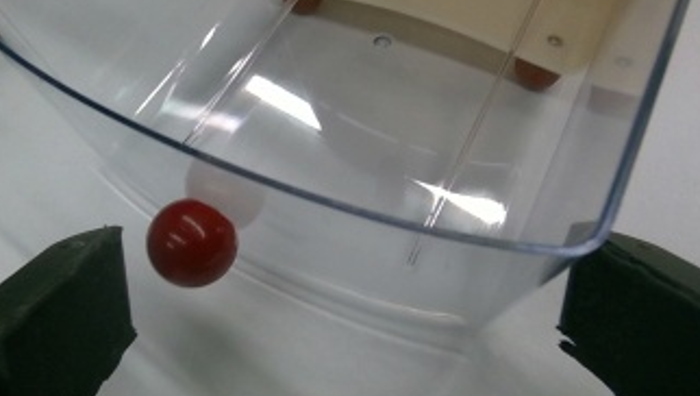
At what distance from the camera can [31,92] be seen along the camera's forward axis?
6.16 inches

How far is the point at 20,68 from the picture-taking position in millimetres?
163

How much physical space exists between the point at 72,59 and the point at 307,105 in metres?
0.092

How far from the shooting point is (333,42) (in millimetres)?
182

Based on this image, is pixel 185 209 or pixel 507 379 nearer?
pixel 185 209

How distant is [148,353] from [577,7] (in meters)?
0.173

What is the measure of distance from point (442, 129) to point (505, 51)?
0.107 feet

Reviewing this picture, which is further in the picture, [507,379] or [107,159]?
[107,159]

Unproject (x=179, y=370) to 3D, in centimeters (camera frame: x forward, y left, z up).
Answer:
(10.4, 3.9, -4.0)

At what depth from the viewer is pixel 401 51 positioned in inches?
7.13

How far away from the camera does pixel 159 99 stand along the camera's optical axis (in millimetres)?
158

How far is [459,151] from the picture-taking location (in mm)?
151

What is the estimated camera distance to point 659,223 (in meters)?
0.140

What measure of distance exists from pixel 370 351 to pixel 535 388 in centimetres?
3.7

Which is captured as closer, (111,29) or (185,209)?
(185,209)

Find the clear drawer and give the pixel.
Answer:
[335,127]

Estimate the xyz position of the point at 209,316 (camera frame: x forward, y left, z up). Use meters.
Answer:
(0.112, 0.034, -0.029)

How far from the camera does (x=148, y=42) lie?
6.96 inches
